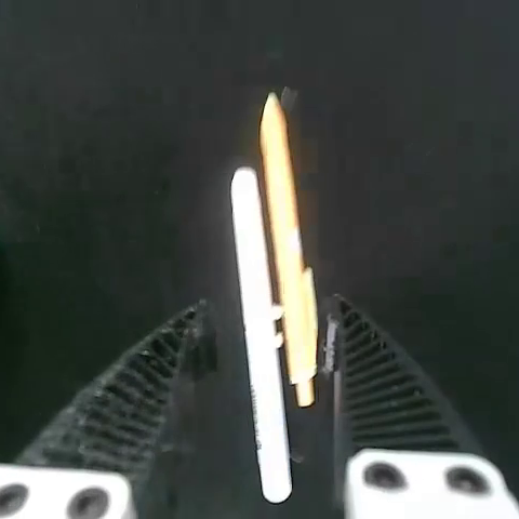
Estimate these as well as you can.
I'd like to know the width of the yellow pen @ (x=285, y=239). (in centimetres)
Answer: Approx. 1.3 centimetres.
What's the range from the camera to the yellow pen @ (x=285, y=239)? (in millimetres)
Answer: Approx. 224 millimetres.
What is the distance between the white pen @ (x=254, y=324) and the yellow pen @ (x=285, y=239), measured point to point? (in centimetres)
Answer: Approx. 4.2 centimetres.
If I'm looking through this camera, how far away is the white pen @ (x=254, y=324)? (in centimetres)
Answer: Approx. 21.4 centimetres.
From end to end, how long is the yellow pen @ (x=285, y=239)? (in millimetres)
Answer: Approx. 147 millimetres.
